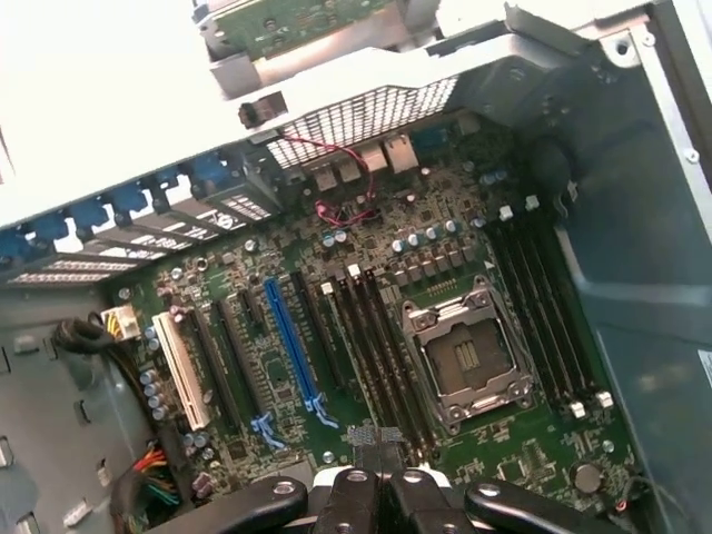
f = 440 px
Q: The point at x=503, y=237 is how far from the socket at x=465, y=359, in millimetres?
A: About 94 mm
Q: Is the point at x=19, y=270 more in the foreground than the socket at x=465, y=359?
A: Yes
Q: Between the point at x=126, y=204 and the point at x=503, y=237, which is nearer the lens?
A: The point at x=126, y=204
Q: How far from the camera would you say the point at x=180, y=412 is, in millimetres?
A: About 323 mm
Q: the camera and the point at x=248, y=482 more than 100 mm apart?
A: Yes
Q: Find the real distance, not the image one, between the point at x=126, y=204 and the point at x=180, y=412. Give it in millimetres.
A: About 179 mm
